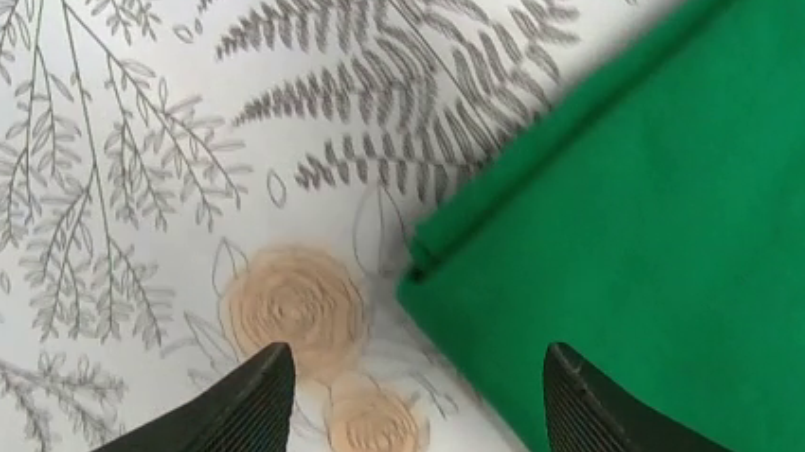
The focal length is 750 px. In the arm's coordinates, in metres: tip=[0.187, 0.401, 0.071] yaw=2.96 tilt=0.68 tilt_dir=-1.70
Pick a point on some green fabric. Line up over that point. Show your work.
Green fabric: pixel (769, 218)
Spot straight below the gripper: (424, 313)
Error right in the image: about 0.082 m
Error up in the image: about 0.025 m
Image right, in the arm's axes = (cos(yaw), sin(yaw)) = (cos(2.96), sin(2.96)) = (-0.984, 0.181)
Image up, in the arm's axes = (-sin(yaw), cos(yaw)) = (-0.181, -0.984)
Move = error right * image right + error up * image up = 0.082 * (-0.984, 0.181) + 0.025 * (-0.181, -0.984) = (-0.085, -0.010) m
Goal = tip + move = (0.187, 0.401) + (-0.085, -0.010) = (0.102, 0.391) m
Length of the move = sqrt((-0.085)^2 + (-0.010)^2) = 0.086 m
Lined up before moving (within 0.02 m)? 0.086 >= 0.02, so no
